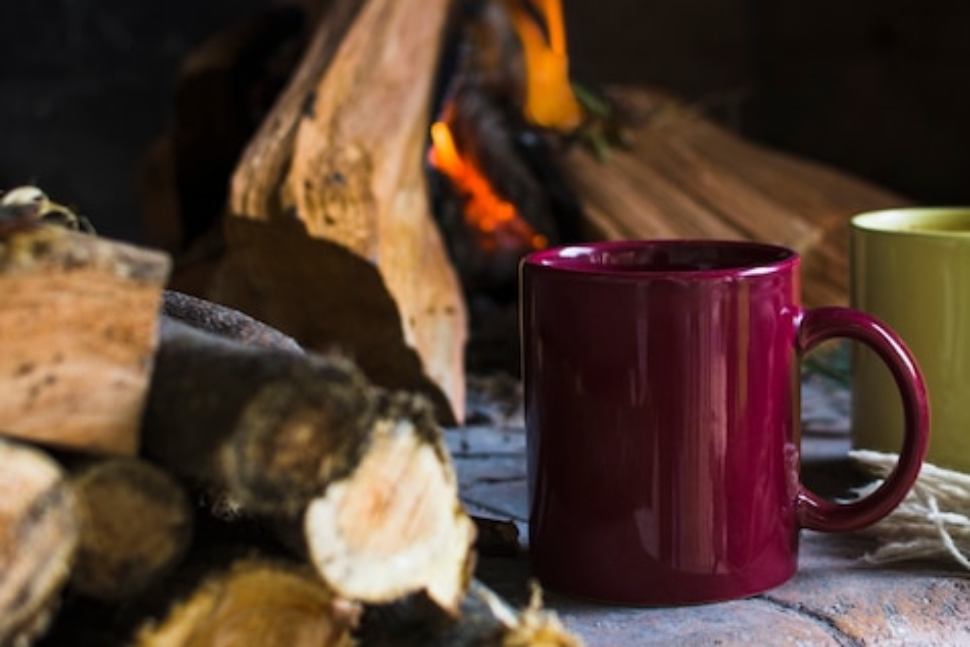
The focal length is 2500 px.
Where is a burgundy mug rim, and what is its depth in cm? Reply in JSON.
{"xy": [632, 247], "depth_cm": 80.3}
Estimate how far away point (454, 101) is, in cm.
124.1
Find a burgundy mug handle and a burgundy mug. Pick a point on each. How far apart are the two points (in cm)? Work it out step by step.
Burgundy mug handle: at (909, 401), depth ≈ 76.9 cm
Burgundy mug: at (683, 417), depth ≈ 74.6 cm
Offset across the image ≈ 7.0 cm
Depth offset = 76.9 − 74.6 = 2.3 cm
Distance = √(offset across the image² + depth offset²) = √(7.0² + 2.3²) = 7.4 cm
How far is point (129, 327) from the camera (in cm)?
64.5
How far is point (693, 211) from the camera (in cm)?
124.2
